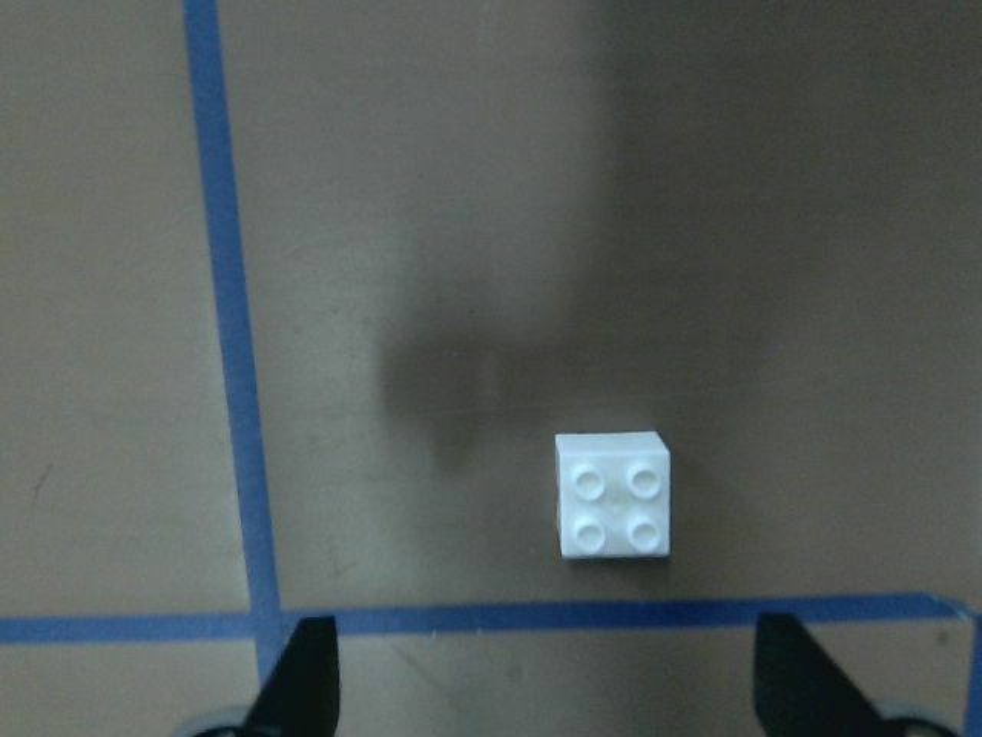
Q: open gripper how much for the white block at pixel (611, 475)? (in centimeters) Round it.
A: roughly 3 centimeters
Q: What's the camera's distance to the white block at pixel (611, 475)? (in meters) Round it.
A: Roughly 0.21 meters from the viewpoint.
